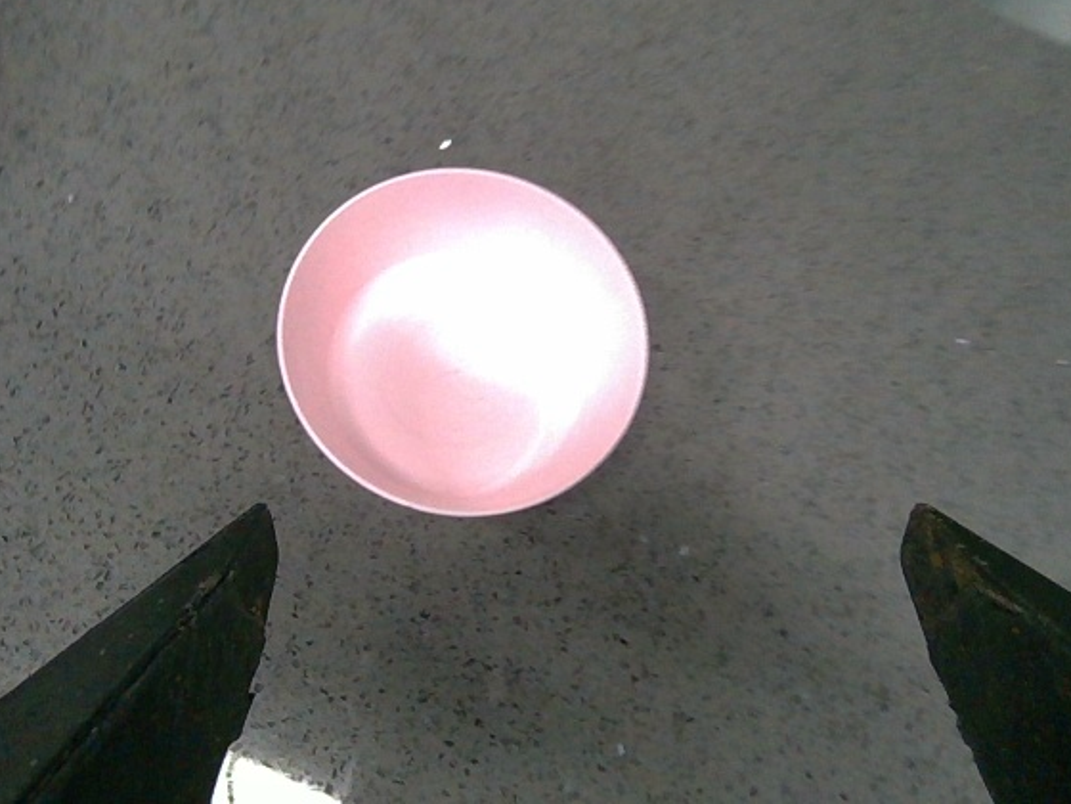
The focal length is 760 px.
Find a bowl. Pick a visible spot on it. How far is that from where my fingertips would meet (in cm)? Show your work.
Where the fingertips would meet: pixel (573, 525), depth ≈ 10.0 cm
Bowl: pixel (465, 339), depth ≈ 29.2 cm
Forward = object depth - fingertip depth = 29.2 - 10.0 = 19.2 cm
Right of the fingertips ≈ -2.6 cm
Down from the fingertips ≈ -2.8 cm
Total distance = √(forward² + right² + down²) = √(19.2² + (-2.6)² + (-2.8)²) = 19.6 cm
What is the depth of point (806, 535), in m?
0.286
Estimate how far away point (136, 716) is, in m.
0.069
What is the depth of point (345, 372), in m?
0.275
